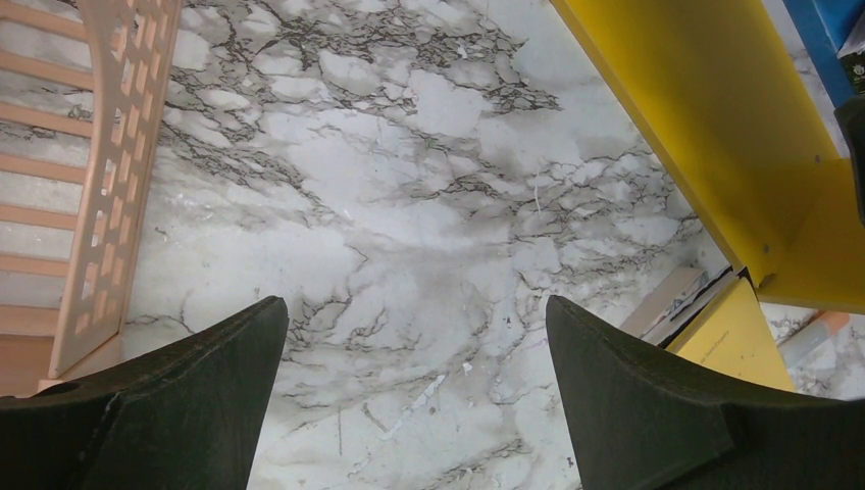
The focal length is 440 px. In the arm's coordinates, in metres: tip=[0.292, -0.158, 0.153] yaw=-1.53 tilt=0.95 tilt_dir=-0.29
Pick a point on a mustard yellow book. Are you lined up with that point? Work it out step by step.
Mustard yellow book: at (725, 341)
Going straight down, the gripper lands at: (331, 282)
Error right in the picture: about 0.299 m
Error up in the picture: about -0.053 m
Picture right, in the arm's axes = (cos(yaw), sin(yaw)) = (cos(-1.53), sin(-1.53)) = (0.041, -0.999)
Picture up, in the arm's axes = (-sin(yaw), cos(yaw)) = (0.999, 0.041)
Move = error right * picture right + error up * picture up = 0.299 * (0.041, -0.999) + (-0.053) * (0.999, 0.041) = (-0.041, -0.301) m
Goal = tip + move = (0.292, -0.158) + (-0.041, -0.301) = (0.251, -0.459) m
Length of the move = sqrt((-0.041)^2 + (-0.301)^2) = 0.304 m
Lined up (within 0.02 m)? 0.304 >= 0.02, so no
